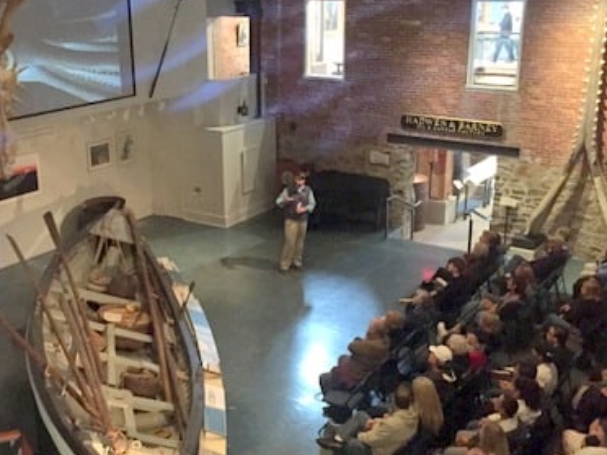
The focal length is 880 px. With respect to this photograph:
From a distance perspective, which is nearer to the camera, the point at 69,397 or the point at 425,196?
the point at 69,397

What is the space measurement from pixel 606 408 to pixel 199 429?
2654 millimetres

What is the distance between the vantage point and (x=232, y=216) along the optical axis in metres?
12.6

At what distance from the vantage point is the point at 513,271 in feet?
27.6

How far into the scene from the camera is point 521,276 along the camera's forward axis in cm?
803

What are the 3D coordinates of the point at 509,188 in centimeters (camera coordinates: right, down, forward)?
(270, -51, 1171)

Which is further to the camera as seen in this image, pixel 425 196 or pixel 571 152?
pixel 425 196

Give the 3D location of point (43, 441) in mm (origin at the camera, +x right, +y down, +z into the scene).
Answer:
(-2003, 1646, 6687)

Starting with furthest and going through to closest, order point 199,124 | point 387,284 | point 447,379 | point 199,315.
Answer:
point 199,124 → point 387,284 → point 199,315 → point 447,379

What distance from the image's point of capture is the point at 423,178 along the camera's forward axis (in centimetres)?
1376

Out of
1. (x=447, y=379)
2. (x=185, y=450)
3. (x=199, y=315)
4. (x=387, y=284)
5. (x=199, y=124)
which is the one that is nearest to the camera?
(x=185, y=450)

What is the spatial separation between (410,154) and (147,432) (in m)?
7.41

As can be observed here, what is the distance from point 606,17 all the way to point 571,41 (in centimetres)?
49

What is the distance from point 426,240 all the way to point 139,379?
7.07 meters

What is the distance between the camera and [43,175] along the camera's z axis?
10836 millimetres

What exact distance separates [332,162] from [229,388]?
19.5ft

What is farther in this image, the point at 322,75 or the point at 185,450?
the point at 322,75

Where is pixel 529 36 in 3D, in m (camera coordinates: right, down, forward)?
(2.76, -2.34, 11.00)

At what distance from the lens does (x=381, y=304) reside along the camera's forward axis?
9.85 metres

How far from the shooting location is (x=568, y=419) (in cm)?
640

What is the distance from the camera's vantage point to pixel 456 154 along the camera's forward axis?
14.5 meters

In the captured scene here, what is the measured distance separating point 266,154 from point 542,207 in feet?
13.7

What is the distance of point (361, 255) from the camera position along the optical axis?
1143 cm
